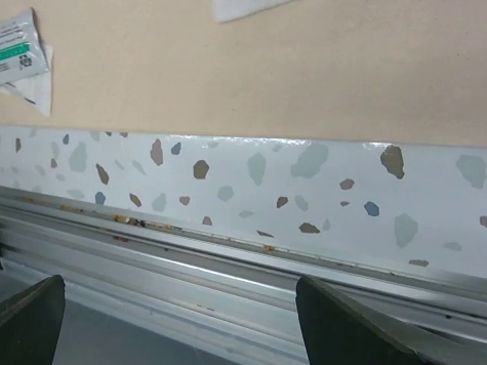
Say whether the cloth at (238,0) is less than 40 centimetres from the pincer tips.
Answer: yes
